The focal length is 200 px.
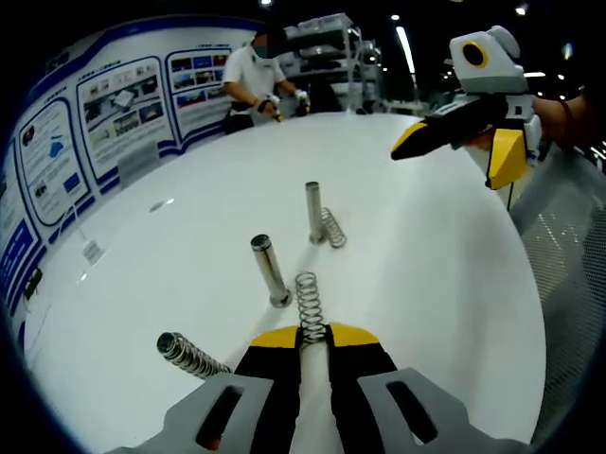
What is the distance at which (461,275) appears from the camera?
0.441 feet

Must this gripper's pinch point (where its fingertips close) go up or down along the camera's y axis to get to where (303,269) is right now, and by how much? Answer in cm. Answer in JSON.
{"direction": "up", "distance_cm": 2.7}

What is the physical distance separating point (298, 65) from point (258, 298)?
2.772m

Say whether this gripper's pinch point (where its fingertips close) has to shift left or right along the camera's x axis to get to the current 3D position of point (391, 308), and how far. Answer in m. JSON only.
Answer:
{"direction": "right", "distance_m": 0.056}

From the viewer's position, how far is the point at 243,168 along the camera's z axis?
412 mm

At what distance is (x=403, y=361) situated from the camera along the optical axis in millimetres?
94

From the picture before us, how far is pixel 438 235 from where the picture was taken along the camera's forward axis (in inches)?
7.03

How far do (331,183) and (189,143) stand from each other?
223.2cm

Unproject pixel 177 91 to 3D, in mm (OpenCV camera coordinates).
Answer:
(-1392, -1496, 1392)

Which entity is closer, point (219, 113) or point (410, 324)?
point (410, 324)

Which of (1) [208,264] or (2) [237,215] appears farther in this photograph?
(2) [237,215]

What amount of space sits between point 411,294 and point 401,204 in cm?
13.3

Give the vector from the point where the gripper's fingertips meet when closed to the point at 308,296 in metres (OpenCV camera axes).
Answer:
(-0.004, -0.010, 0.028)

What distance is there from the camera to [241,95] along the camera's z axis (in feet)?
3.325

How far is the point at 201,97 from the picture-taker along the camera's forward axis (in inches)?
65.77

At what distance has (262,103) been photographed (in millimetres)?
1036

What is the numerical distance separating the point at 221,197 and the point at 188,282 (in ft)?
0.585

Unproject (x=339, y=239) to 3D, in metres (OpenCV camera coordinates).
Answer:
(0.029, 0.008, 0.187)

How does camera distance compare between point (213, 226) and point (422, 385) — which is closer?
point (422, 385)

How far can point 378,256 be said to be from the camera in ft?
0.553

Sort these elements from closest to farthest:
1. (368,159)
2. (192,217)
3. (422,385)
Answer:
(422,385), (192,217), (368,159)

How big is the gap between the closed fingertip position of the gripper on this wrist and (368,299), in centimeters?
4.6

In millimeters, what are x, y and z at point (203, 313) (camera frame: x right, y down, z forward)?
(-86, 67, 137)

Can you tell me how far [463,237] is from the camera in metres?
0.169

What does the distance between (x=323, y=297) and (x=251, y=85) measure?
1500mm

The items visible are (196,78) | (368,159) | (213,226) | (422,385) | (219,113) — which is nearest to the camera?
(422,385)

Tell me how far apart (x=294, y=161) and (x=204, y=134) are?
215.8cm
